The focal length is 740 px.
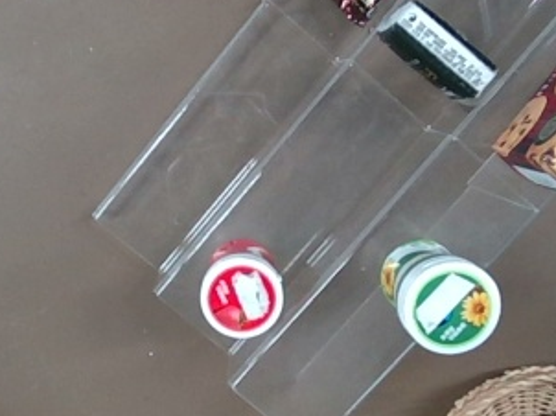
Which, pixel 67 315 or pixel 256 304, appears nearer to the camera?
pixel 256 304

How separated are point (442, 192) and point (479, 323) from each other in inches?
6.51

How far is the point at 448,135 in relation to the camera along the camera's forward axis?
58.0 cm

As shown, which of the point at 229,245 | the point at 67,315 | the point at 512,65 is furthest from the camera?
the point at 67,315

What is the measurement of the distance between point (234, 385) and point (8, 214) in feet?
0.802

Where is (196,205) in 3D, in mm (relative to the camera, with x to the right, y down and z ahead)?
(-71, -2, 627)

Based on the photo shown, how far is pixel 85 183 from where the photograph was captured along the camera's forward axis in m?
0.617

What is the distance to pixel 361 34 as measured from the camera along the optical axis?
0.609 meters

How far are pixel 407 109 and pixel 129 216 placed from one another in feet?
0.823

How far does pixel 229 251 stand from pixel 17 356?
0.970ft

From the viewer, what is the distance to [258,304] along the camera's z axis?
432 millimetres

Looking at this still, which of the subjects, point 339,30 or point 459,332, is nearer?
point 459,332

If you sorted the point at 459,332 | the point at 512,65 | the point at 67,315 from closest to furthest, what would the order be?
the point at 459,332
the point at 512,65
the point at 67,315

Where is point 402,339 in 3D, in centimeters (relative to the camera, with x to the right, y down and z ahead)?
(9.4, 10.0, 56.1)

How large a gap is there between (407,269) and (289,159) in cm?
22.5

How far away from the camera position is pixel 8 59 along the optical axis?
59.8cm

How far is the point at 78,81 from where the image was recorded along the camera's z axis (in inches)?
23.77

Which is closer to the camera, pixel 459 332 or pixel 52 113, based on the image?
pixel 459 332

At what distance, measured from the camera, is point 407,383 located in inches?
25.87

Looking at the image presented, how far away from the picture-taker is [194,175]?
0.622m

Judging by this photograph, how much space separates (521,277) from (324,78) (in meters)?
0.239

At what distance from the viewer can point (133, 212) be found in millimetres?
622

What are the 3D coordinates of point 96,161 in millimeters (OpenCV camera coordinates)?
(-155, -40, 615)
